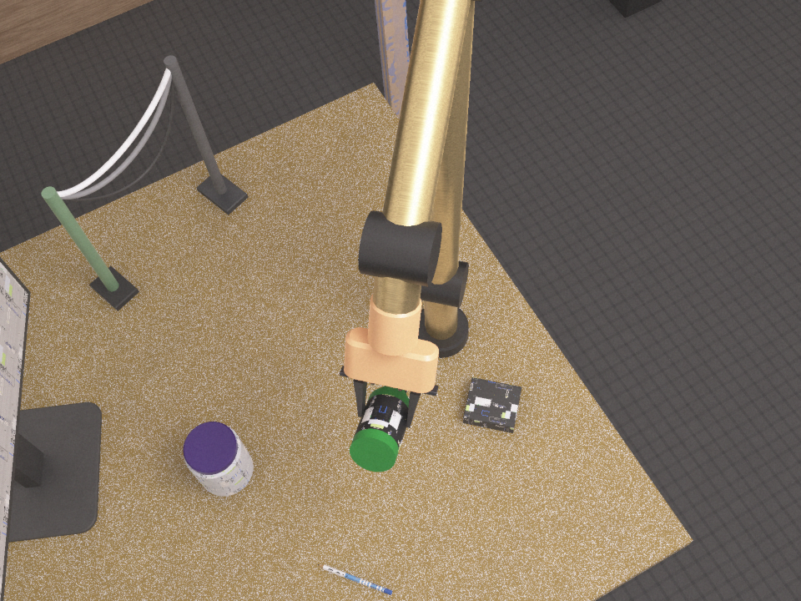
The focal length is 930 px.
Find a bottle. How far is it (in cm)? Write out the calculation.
Pixel: (380, 430)
Edge pixels: (359, 421), (403, 435)
Size in pixels = sqrt((403 - 359)^2 + (435 - 421)^2) = 46 px
True size: about 5.5 cm
Depth = focal length * true size / size in pixels = 930 * 5.5 / 46 = 111.2 cm
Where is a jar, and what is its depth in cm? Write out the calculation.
Pixel: (218, 458)
Edge pixels: (195, 477), (240, 439)
Size in pixels = sqrt((240 - 195)^2 + (477 - 439)^2) = 59 px
True size: about 8.6 cm
Depth = focal length * true size / size in pixels = 930 * 8.6 / 59 = 135.6 cm
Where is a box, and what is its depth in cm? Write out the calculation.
Pixel: (492, 405)
Edge pixels: (467, 400), (516, 410)
Size in pixels = sqrt((516 - 467)^2 + (410 - 400)^2) = 50 px
True size: about 8.0 cm
Depth = focal length * true size / size in pixels = 930 * 8.0 / 50 = 148.8 cm
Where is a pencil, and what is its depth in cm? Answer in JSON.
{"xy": [356, 579], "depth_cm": 139.7}
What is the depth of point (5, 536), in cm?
131.8
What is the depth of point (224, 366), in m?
1.581
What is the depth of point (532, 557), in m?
1.405
